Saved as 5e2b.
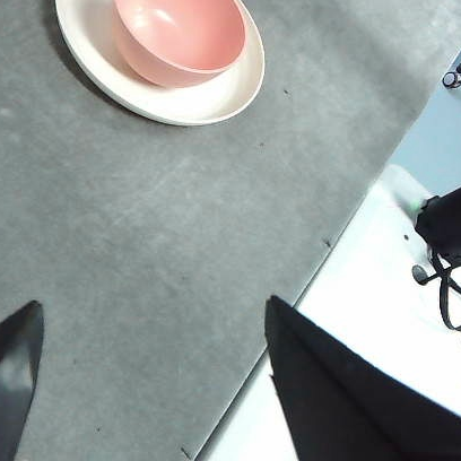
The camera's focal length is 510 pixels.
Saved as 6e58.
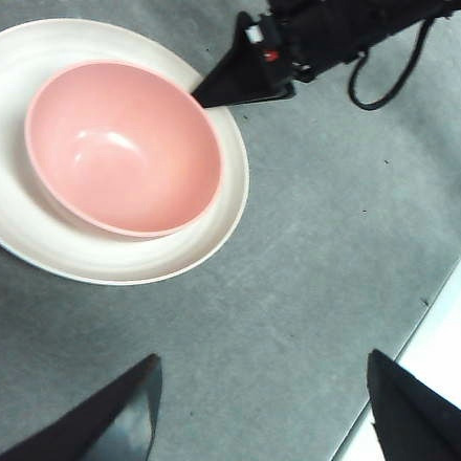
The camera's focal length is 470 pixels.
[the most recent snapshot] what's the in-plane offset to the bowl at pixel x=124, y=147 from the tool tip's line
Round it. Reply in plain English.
Aligning the claw with the bowl at pixel x=124, y=147 in the end effector's frame takes 4 inches left and 1 inch up.
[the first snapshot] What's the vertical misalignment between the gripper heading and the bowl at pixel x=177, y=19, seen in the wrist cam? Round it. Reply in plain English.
Viewed through the wrist-mounted camera, the bowl at pixel x=177, y=19 is displaced vertically from the gripper's boresight by 2 inches up.
